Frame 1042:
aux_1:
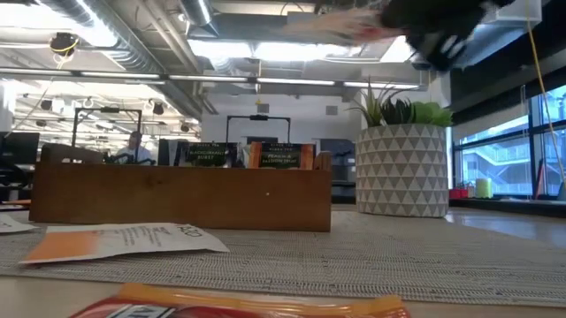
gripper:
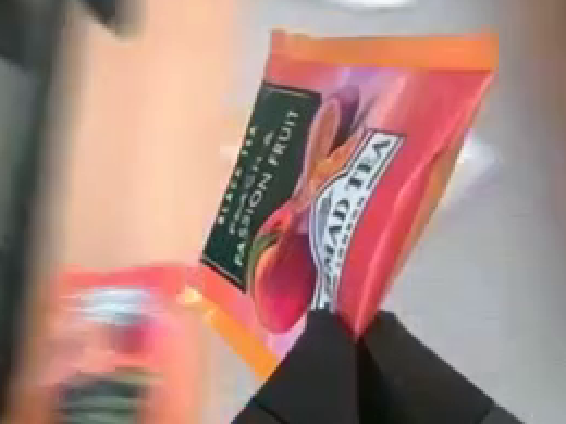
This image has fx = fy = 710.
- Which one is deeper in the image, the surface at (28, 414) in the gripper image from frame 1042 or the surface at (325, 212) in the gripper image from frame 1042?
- The surface at (28, 414) in the gripper image from frame 1042.
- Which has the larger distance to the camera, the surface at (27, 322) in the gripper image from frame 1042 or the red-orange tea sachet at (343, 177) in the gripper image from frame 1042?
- The surface at (27, 322) in the gripper image from frame 1042.
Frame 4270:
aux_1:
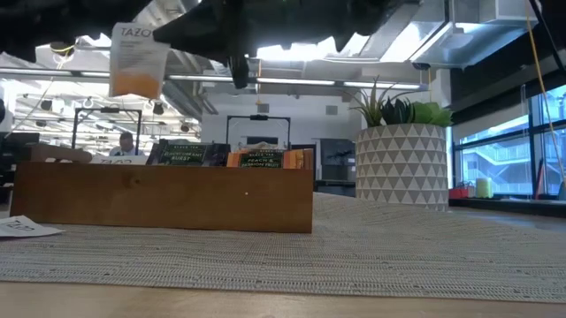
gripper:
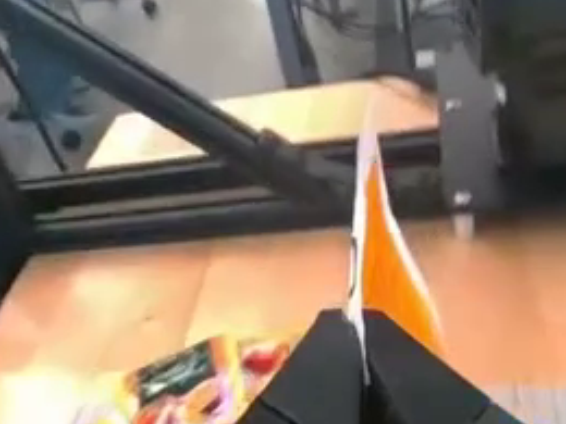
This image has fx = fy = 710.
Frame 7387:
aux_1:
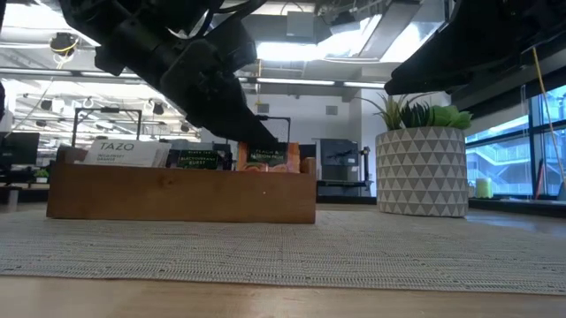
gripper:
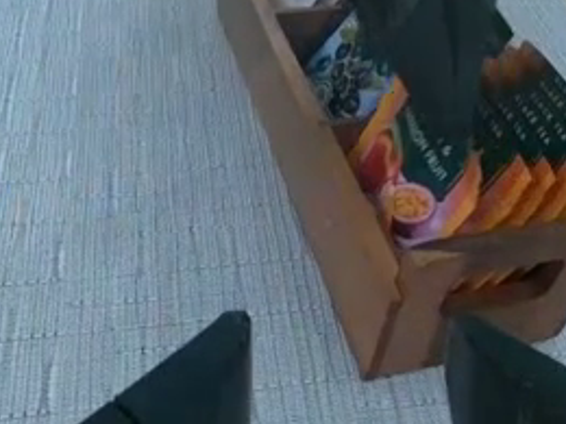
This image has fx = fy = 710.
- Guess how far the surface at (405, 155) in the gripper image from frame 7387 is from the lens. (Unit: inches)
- 9.0 in.
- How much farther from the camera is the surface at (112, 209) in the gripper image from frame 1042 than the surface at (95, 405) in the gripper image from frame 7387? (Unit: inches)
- 3.2 in.
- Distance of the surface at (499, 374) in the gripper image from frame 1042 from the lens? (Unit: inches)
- 9.0 in.
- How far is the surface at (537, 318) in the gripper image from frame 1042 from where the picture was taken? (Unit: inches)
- 9.2 in.
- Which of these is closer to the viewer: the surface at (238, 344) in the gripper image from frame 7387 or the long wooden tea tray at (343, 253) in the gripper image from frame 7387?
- The surface at (238, 344) in the gripper image from frame 7387.
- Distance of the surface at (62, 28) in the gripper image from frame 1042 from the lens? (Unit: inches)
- 15.7 in.
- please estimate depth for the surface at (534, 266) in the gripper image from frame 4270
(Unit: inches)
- 14.7 in.
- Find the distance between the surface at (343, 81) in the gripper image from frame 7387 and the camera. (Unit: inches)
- 11.1 in.
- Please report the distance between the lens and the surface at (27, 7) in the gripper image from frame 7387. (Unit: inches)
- 15.6 in.
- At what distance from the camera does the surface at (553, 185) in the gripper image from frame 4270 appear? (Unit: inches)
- 15.3 in.
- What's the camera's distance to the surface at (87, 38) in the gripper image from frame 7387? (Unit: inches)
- 14.9 in.
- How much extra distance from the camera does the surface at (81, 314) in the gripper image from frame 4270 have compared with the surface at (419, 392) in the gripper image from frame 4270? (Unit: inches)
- 13.9 in.
